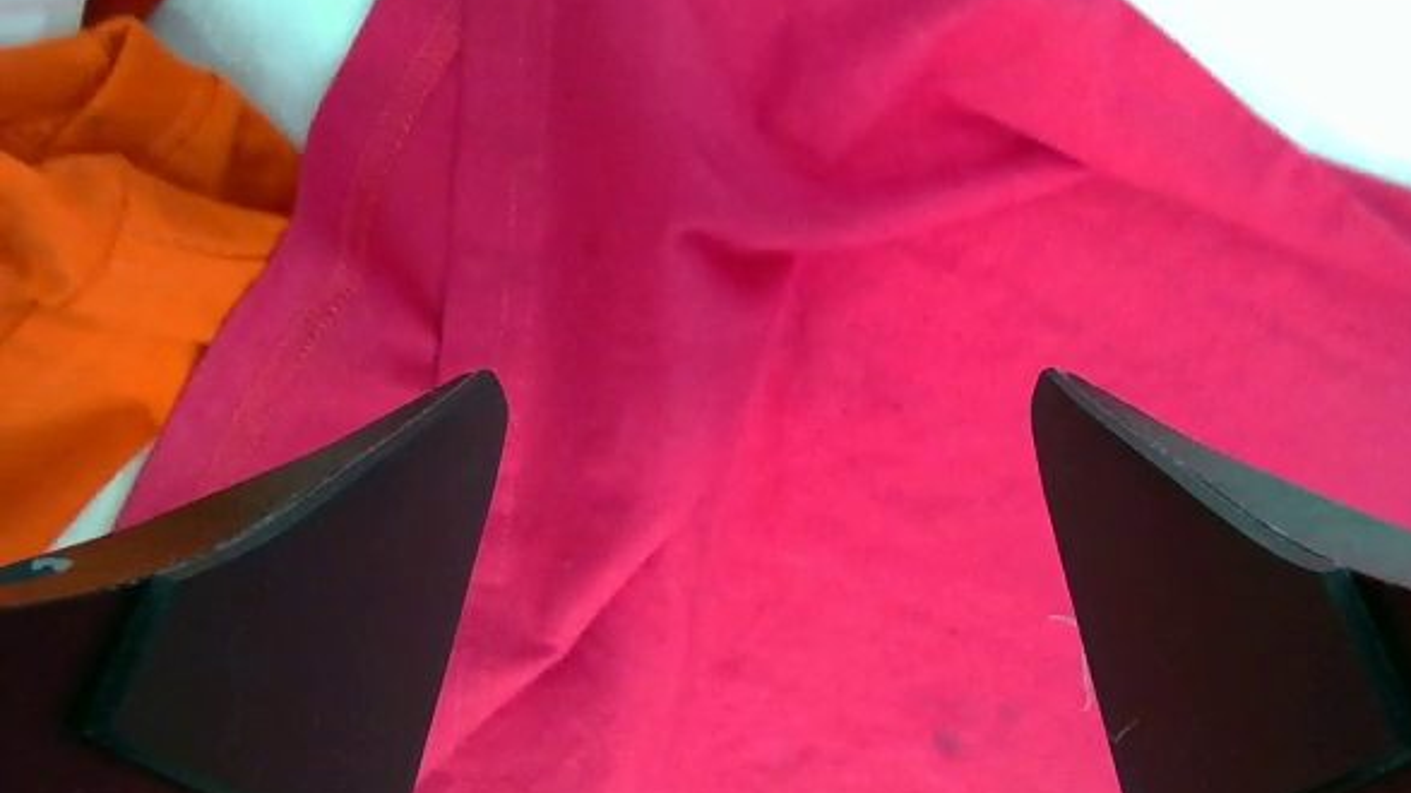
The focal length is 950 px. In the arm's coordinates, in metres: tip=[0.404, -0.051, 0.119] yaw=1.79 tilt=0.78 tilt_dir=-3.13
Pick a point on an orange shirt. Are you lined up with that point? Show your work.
Orange shirt: at (97, 270)
Going straight down, the gripper lands at: (705, 314)
Offset right in the picture ~ -0.122 m
Offset up in the picture ~ 0.016 m
Picture right, in the arm's axes = (cos(yaw), sin(yaw)) = (cos(1.79), sin(1.79)) = (-0.217, 0.976)
Picture up, in the arm's axes = (-sin(yaw), cos(yaw)) = (-0.976, -0.217)
Move = offset right * picture right + offset up * picture up = -0.122 * (-0.217, 0.976) + 0.016 * (-0.976, -0.217) = (0.011, -0.123) m
New position = tip + move = (0.404, -0.051) + (0.011, -0.123) = (0.415, -0.174) m
Distance to move = sqrt(0.011**2 + (-0.123)**2) = 0.123 m
Lined up (within 0.02 m)? 0.123 >= 0.02, so no
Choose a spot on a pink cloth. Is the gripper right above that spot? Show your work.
Pink cloth: at (794, 246)
Going straight down, the gripper lands at: (705, 314)
Offset right in the picture ~ 0.021 m
Offset up in the picture ~ 0.016 m
Picture right, in the arm's axes = (cos(yaw), sin(yaw)) = (cos(1.79), sin(1.79)) = (-0.217, 0.976)
Picture up, in the arm's axes = (-sin(yaw), cos(yaw)) = (-0.976, -0.217)
Move = offset right * picture right + offset up * picture up = 0.021 * (-0.217, 0.976) + 0.016 * (-0.976, -0.217) = (-0.020, 0.017) m
New position = tip + move = (0.404, -0.051) + (-0.020, 0.017) = (0.384, -0.034) m
Distance to move = sqrt((-0.020)**2 + 0.017**2) = 0.026 m
Lined up (within 0.02 m)? 0.026 >= 0.02, so no
